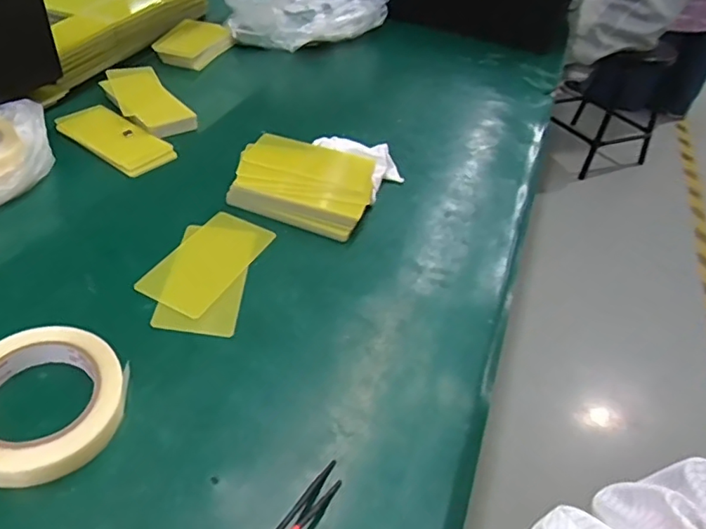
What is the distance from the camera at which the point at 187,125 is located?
0.66 meters

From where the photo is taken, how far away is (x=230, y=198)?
56.6 cm

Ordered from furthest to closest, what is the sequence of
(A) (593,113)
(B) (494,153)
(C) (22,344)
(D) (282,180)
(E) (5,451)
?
(A) (593,113) > (B) (494,153) > (D) (282,180) > (C) (22,344) > (E) (5,451)

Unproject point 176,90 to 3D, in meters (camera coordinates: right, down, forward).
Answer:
(-0.258, -0.255, 0.764)

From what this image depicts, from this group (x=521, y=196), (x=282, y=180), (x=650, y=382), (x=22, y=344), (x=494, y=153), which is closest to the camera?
(x=22, y=344)

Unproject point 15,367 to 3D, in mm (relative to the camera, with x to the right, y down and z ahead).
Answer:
(-245, 76, 374)

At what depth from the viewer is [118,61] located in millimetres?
743

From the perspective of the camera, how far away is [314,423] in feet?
1.30

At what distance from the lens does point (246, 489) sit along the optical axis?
35.4 cm

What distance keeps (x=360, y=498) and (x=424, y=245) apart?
0.884 ft

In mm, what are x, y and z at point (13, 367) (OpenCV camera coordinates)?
(-246, 75, 373)

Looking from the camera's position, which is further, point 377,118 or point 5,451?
point 377,118

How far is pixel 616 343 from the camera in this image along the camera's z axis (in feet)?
5.17

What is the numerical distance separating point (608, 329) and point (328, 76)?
1.11 meters

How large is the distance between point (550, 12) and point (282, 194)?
0.73 m

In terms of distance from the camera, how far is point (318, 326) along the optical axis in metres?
0.47

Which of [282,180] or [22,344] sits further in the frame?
[282,180]

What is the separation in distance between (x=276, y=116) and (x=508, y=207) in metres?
0.34

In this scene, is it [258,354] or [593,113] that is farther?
[593,113]

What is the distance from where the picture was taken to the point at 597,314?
1.61m

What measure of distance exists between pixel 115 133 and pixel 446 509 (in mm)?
526

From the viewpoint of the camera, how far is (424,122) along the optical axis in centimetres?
77.4

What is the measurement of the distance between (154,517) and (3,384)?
0.15m
